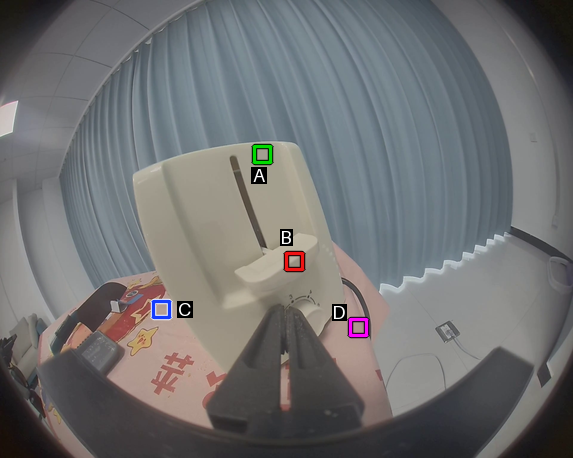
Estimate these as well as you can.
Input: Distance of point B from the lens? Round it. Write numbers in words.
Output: three inches
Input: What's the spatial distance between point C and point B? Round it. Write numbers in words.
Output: twelve inches
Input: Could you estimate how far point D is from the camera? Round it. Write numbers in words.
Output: five inches
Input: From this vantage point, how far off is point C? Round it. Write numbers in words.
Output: nine inches
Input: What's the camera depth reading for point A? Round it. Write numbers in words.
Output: four inches
